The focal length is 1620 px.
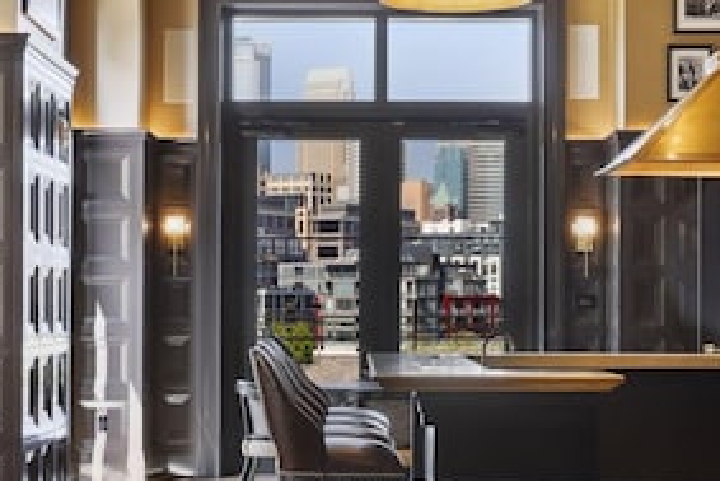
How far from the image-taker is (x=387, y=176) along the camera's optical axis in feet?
42.3

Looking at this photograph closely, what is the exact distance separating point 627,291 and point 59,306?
4.78m

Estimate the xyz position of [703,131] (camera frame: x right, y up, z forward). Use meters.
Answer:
(0.80, 0.25, 3.80)

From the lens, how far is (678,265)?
476 inches

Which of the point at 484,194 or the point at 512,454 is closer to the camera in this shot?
the point at 512,454

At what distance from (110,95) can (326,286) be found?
7.67 feet

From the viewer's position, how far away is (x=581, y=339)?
12340 mm

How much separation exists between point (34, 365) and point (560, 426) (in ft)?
10.2

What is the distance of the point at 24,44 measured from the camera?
7.78 metres

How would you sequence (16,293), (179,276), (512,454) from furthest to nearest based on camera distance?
(179,276) > (16,293) > (512,454)

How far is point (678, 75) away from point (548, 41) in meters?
1.05

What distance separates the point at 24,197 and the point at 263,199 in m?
5.18

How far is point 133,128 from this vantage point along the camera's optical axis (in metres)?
11.9

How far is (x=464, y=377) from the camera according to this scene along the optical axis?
6168 mm

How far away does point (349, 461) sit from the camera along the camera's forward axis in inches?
247

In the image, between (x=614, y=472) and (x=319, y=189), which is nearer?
(x=614, y=472)

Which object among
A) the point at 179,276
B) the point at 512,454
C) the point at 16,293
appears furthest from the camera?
the point at 179,276

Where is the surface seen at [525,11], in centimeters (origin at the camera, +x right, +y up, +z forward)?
(129, 178, 1273)

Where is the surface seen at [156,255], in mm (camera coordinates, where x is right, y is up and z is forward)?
(-1568, -119, 12473)

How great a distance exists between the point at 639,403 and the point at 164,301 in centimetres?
499

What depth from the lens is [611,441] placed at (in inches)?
334

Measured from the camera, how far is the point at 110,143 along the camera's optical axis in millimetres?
11944
